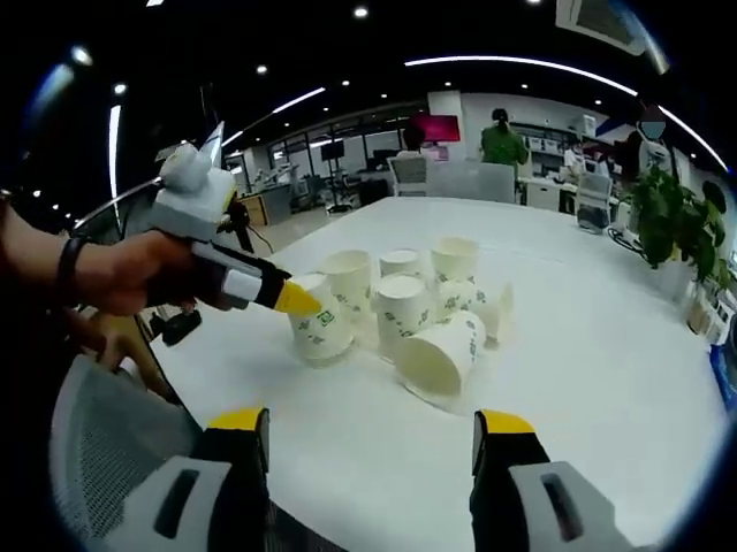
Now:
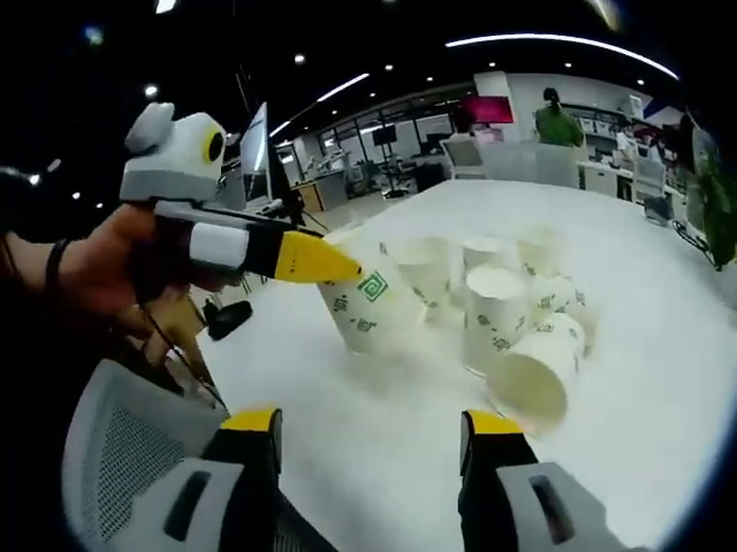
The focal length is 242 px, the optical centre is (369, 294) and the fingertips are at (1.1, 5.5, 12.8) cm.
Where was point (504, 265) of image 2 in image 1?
[415, 272]
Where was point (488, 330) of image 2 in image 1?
[394, 324]
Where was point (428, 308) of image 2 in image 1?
[352, 312]
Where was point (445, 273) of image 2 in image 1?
[365, 281]
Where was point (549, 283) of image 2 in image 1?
[455, 286]
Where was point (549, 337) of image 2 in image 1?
[445, 327]
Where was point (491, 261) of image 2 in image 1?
[404, 270]
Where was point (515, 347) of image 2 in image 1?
[413, 336]
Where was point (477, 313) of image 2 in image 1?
[384, 311]
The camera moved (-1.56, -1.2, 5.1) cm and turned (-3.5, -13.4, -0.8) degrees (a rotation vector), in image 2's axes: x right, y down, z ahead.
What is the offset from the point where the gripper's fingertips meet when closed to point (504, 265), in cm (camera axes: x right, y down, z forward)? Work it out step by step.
Match in image 1: (415, 272)
Lens distortion: too large to triangulate
Depth by eye ~ 22.6 cm
Right of the camera ~ 14.3 cm
Down from the camera ~ -3.1 cm
From the fingertips = (right, down, depth) - fingertips = (14.3, -3.1, 22.6) - (1.1, 5.5, 12.8) = (13.2, -8.6, 9.8) cm
Between the fingers? no
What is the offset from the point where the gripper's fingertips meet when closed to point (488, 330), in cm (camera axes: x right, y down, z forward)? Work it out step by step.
Match in image 1: (394, 324)
Lens distortion: too large to triangulate
Depth by eye ~ 17.7 cm
Right of the camera ~ 9.6 cm
Down from the camera ~ 2.9 cm
From the fingertips = (right, down, depth) - fingertips = (9.6, 2.9, 17.7) - (1.1, 5.5, 12.8) = (8.5, -2.6, 4.9) cm
Between the fingers? no
